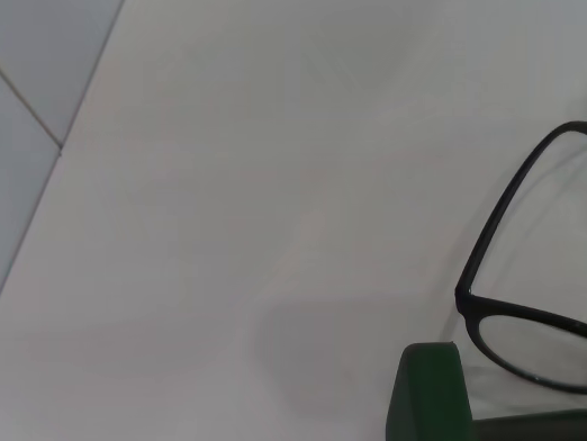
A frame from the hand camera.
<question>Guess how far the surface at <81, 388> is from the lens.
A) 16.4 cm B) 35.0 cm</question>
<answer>B)</answer>
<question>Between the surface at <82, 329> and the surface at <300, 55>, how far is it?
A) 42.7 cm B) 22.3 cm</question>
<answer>B)</answer>
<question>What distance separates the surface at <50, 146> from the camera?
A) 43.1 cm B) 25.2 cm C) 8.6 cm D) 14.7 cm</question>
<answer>A)</answer>
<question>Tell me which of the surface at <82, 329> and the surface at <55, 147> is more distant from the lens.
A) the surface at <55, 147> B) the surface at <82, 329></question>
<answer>A)</answer>
